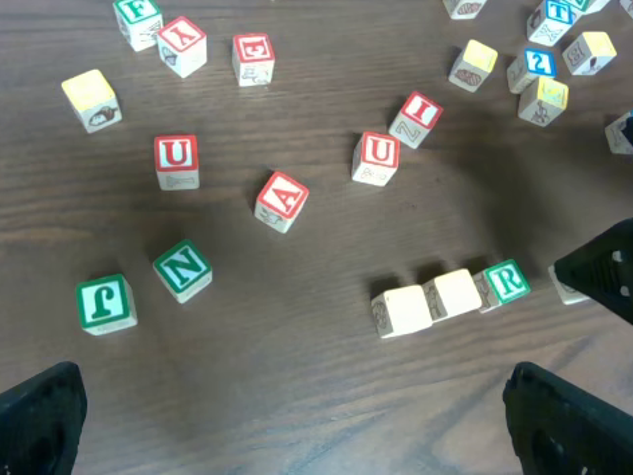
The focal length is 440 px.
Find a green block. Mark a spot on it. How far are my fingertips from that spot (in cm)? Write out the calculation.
Where the fingertips would meet: at (286, 388), depth ≈ 9.5 cm
Green block: at (183, 266), depth ≈ 28.9 cm
Forward = object depth - fingertip depth = 28.9 - 9.5 = 19.4 cm
Right of the fingertips ≈ -7.1 cm
Down from the fingertips ≈ -1.3 cm
Total distance = √(forward² + right² + down²) = √(19.4² + (-7.1)² + (-1.3)²) = 20.7 cm
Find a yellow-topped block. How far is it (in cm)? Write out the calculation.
Location: (87, 87)
Edges: (68, 98), (107, 81)
Apparent span = √((107 - 68)² + (98 - 81)²) = 43 px
Real span ≈ 3.1 cm
Distance from the camera = focal length × real span / apparent span = 440 × 3.1 / 43 = 31.7 cm
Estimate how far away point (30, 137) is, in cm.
33.4
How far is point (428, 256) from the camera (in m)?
0.354
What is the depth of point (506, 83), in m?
0.440
